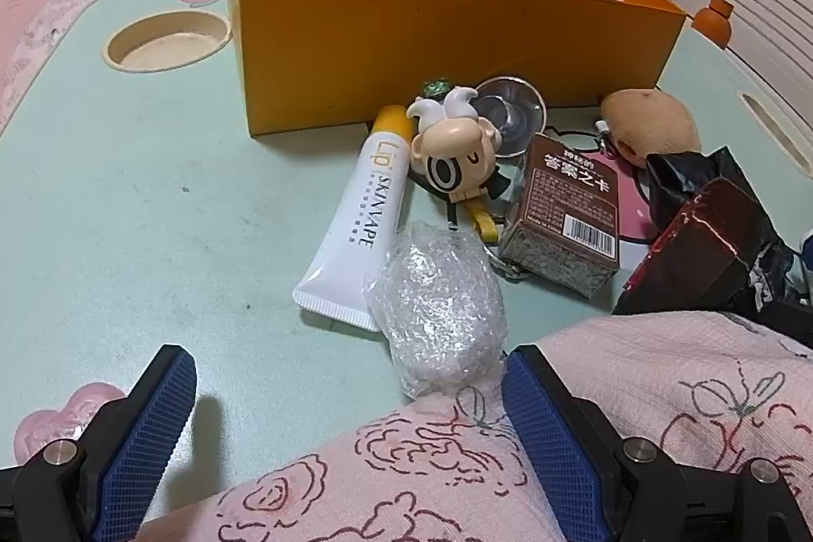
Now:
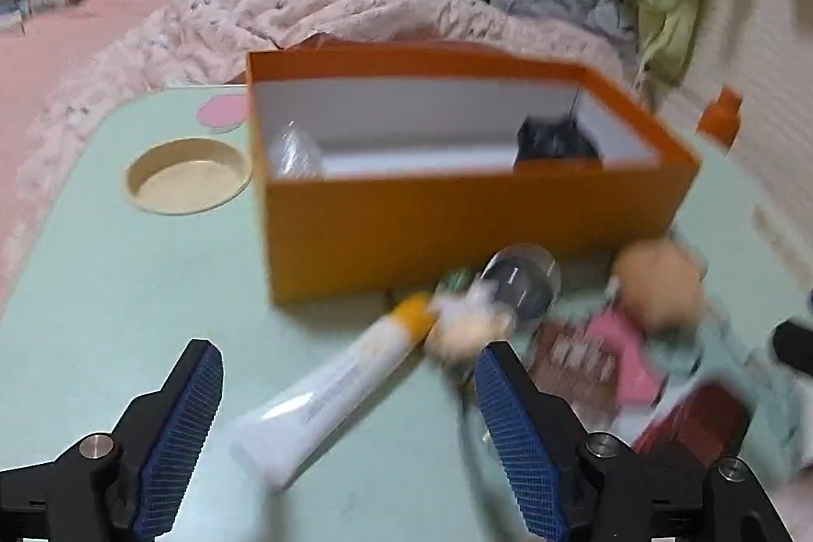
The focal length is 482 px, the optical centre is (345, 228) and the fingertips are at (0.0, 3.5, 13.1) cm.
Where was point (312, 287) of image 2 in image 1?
[292, 112]
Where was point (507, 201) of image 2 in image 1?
[488, 25]
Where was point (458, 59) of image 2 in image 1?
out of view
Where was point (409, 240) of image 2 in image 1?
[388, 57]
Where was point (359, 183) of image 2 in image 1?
out of view
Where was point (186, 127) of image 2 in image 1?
[167, 5]
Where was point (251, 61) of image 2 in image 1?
out of view
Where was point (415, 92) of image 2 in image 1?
out of view
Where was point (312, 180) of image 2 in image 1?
out of view
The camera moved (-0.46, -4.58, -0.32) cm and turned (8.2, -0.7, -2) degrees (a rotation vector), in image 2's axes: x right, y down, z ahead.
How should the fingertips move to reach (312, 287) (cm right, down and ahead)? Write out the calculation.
Match in image 1: (292, 112)
Lens distortion: small
With the camera's turn undone = (292, 112) rotated by (-8.2, 0.7, 2) degrees = (302, 181)
Shift in y = 181 - 287 = -106 px
Pixels from centre = 181 - 228 = -47 px
Depth = (focal length × move down - pixels from centre × move ahead) / shift = (482 × (-4.58) - (-47) × (-0.32)) / (-106) = (-2207.56 - 15.04) / (-106) = -2222.6 / (-106) = 21.0 cm
Right of the camera = (x - centre x) × depth / focal length = (312 - 345) × 21.0 / 482 = -1.4 cm
Down from the camera = (y - centre y) × depth / focal length = (287 - 228) × 21.0 / 482 = 2.6 cm
From the fingertips = (right, down, depth) - fingertips = (-1.4, 2.6, 21.0) - (0.0, 3.5, 13.1) = (-1.4, -0.9, 7.9) cm
Between the fingers? no
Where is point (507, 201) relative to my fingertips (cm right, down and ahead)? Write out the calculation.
Match in image 1: (488, 25)
Lens distortion: too large to triangulate
Depth ≈ 19.3 cm
Right of the camera ≈ 6.7 cm
Down from the camera ≈ -1.1 cm
From the fingertips = (right, down, depth) - fingertips = (6.7, -1.1, 19.3) - (0.0, 3.5, 13.1) = (6.7, -4.6, 6.2) cm
Between the fingers? no
